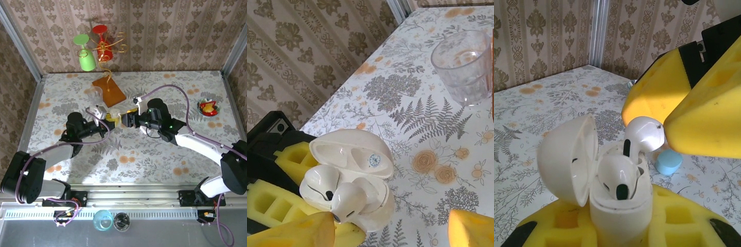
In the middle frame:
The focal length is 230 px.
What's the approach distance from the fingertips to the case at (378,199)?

About 1.3 centimeters, forward only.

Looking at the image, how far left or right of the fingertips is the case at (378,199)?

My estimate is 0.6 centimeters to the left.

